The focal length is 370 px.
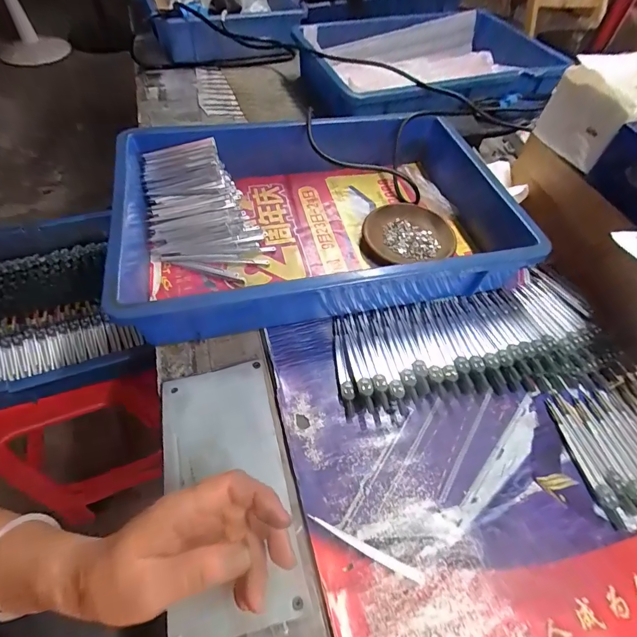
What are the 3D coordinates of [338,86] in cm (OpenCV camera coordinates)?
(2.8, -32.5, 52.2)

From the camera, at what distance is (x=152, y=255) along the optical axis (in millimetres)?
426

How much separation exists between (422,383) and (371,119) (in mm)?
377

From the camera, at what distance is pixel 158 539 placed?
221mm

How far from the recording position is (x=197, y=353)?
14.70 inches

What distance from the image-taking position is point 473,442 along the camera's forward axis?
1.118 ft

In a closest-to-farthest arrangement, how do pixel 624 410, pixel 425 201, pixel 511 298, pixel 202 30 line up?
1. pixel 624 410
2. pixel 511 298
3. pixel 425 201
4. pixel 202 30

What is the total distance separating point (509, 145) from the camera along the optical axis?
2.036ft

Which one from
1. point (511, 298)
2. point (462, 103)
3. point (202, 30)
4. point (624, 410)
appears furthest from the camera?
point (202, 30)

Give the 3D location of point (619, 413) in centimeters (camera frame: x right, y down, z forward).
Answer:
(29.3, 9.3, 36.2)

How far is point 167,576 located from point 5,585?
0.431 ft

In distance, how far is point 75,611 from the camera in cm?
22.2

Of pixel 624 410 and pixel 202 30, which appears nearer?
pixel 624 410

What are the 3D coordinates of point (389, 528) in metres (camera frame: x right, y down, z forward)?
(0.056, 0.168, 0.297)

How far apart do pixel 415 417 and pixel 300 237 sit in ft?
0.840

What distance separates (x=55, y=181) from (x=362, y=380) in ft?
4.981

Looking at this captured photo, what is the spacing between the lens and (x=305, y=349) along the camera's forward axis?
38.6 centimetres

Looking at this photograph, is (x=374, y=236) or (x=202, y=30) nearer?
(x=374, y=236)

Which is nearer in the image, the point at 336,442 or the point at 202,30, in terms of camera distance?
the point at 336,442

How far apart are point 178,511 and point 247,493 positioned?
0.042m

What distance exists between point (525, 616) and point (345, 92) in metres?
0.598

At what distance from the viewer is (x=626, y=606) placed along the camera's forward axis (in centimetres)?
27.8

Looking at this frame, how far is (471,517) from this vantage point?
1.002 feet
